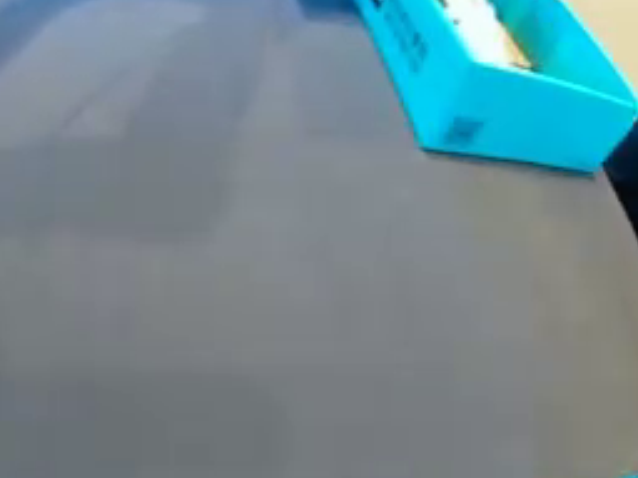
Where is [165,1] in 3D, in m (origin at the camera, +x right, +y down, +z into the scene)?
(-0.201, -0.350, 0.681)

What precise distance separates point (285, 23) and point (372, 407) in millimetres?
533

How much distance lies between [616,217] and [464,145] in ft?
0.885

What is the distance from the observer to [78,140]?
50.0 centimetres

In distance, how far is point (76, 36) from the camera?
1.966 feet

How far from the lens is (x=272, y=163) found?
54.3 cm

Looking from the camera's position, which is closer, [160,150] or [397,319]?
[397,319]

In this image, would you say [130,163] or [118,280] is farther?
[130,163]

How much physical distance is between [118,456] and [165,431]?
4.2cm

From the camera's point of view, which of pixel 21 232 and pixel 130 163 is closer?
pixel 21 232

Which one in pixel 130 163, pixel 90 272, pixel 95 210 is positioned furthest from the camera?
pixel 130 163

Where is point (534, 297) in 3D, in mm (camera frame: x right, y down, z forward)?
(239, 56, 542)

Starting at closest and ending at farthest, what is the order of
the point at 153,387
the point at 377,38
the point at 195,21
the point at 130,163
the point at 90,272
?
the point at 153,387 < the point at 90,272 < the point at 130,163 < the point at 195,21 < the point at 377,38

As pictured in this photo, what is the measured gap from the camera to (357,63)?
68.5 cm

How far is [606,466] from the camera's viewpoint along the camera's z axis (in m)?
0.455

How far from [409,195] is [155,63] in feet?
1.101

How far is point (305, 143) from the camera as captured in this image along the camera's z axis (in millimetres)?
572

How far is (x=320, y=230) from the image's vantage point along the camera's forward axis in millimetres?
510

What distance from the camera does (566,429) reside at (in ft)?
1.524

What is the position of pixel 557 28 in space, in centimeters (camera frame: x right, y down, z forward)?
(39.5, -34.4, 74.1)

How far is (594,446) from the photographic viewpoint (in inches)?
18.25

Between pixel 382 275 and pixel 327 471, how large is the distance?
19.4 centimetres

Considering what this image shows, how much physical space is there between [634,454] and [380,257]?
14.36 inches
